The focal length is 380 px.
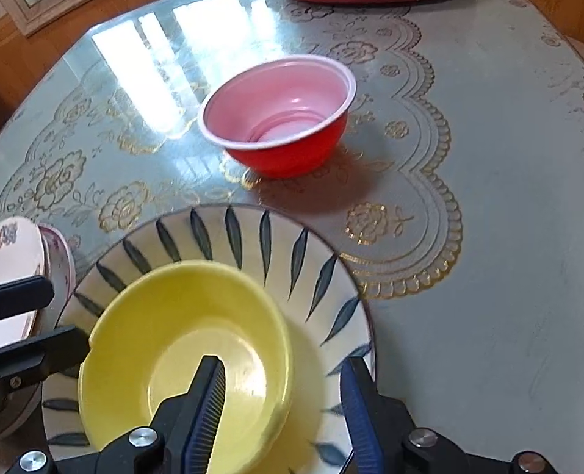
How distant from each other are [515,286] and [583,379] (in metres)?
0.074

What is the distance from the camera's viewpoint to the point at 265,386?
0.190m

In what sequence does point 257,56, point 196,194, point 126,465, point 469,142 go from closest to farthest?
1. point 126,465
2. point 469,142
3. point 196,194
4. point 257,56

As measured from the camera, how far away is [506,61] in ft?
1.069

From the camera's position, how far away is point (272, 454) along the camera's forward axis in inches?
6.46

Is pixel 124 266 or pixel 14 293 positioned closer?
pixel 14 293

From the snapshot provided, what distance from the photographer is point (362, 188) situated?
27.0cm

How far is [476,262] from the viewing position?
0.710 ft

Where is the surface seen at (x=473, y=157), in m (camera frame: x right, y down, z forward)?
(0.141, -0.063, 0.263)

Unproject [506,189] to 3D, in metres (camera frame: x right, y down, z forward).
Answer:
(0.156, -0.037, 0.241)

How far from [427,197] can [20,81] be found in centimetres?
238.0

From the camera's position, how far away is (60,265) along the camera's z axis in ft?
0.833

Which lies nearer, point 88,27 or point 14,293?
point 14,293

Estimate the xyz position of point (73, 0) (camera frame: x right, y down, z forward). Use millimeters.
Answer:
(-989, -1122, 1265)

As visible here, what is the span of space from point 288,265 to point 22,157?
20.59 inches

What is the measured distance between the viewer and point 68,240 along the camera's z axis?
1.062 feet

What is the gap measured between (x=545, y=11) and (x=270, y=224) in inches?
62.52

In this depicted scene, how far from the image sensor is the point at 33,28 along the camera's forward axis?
4.455ft

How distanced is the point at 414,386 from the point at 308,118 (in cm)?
22.6

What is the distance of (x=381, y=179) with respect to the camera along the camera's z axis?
10.69 inches

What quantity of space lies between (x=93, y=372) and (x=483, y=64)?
0.431 meters

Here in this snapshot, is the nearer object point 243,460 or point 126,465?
point 126,465

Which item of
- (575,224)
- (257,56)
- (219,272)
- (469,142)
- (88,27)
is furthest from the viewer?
(88,27)
